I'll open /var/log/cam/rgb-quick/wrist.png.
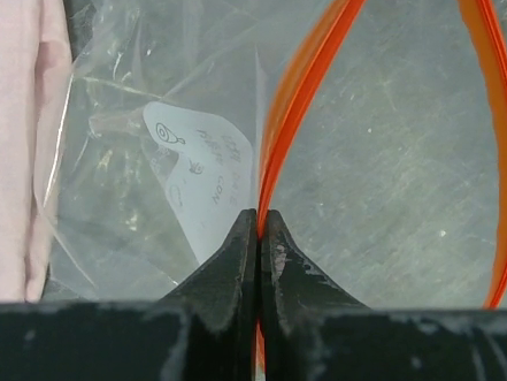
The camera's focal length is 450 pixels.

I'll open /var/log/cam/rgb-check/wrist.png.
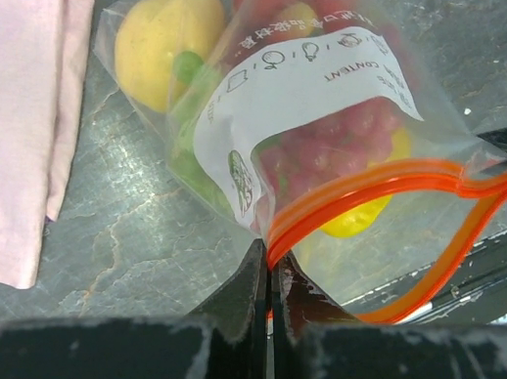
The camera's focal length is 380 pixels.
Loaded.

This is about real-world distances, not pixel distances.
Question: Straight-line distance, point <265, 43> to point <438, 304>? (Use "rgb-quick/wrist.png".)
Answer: 23.6 centimeters.

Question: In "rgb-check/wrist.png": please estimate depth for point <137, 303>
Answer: 35.9 centimeters.

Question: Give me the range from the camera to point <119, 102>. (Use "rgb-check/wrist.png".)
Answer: 31.4 centimeters.

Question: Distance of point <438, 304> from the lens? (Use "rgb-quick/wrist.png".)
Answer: 34.7 centimeters.

